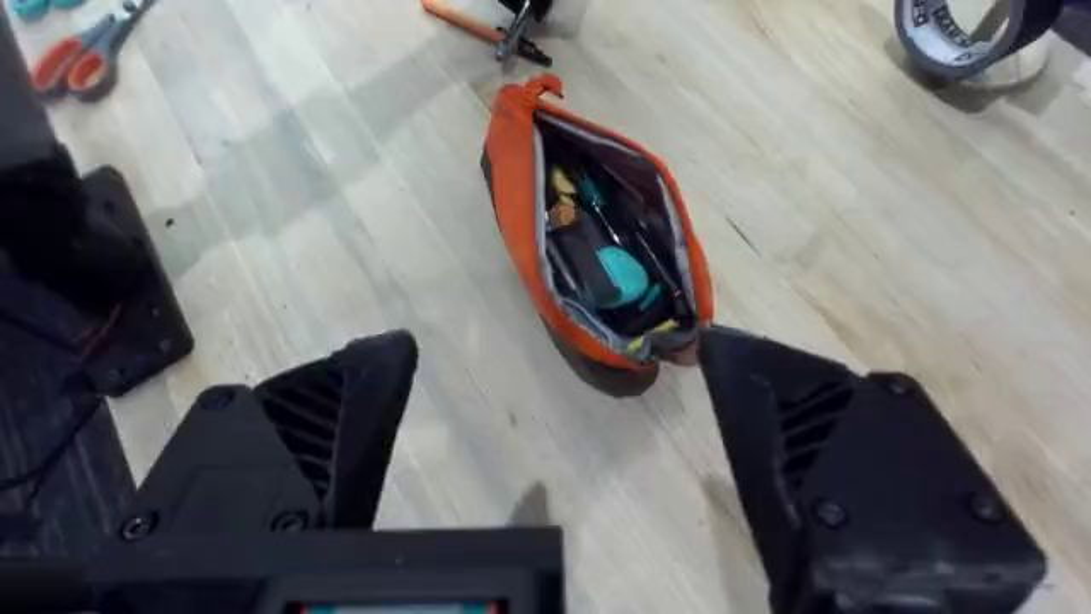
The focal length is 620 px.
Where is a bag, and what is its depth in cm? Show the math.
Pixel: (592, 220)
Endpoints: (525, 84), (662, 359)
Size in pixels = √((662 − 525)² + (359 − 84)²) = 307 px
Real size ≈ 20.1 cm
Depth = focal length × real size / size in pixels = 620 × 20.1 / 307 = 40.6 cm
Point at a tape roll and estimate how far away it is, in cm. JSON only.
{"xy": [952, 57], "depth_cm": 46.4}
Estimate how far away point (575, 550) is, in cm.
38.1
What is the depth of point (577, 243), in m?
0.42
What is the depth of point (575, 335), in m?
0.35
